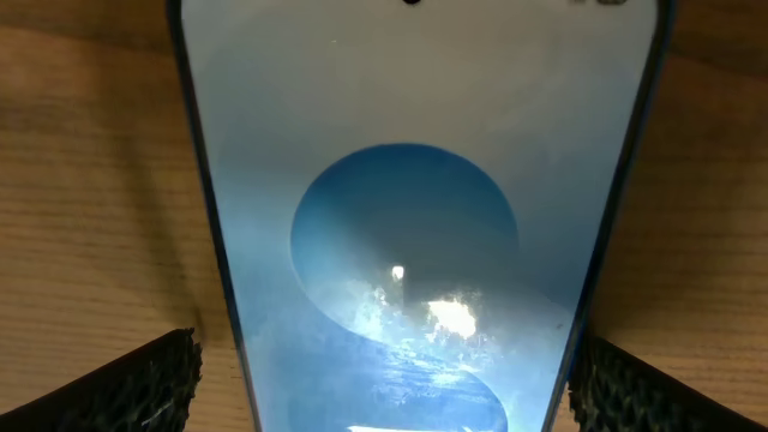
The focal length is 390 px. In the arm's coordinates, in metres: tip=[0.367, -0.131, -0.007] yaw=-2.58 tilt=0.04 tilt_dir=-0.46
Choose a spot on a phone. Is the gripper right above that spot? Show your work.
Phone: pixel (417, 126)
Spot straight below the gripper: (382, 354)
Error right in the image ≈ 0.005 m
Error up in the image ≈ 0.056 m
Image right, in the arm's axes = (cos(yaw), sin(yaw)) = (cos(-2.58), sin(-2.58)) = (-0.846, -0.533)
Image up, in the arm's axes = (-sin(yaw), cos(yaw)) = (0.533, -0.846)
Move = error right × image right + error up × image up = 0.005 × (-0.846, -0.533) + 0.056 × (0.533, -0.846) = (0.026, -0.050) m
Target = tip + move = (0.367, -0.131) + (0.026, -0.050) = (0.393, -0.181) m
Length of the move = √(0.026² + (-0.050)²) = 0.056 m
Lined up (within 0.02 m)? 0.056 ≥ 0.02, so no
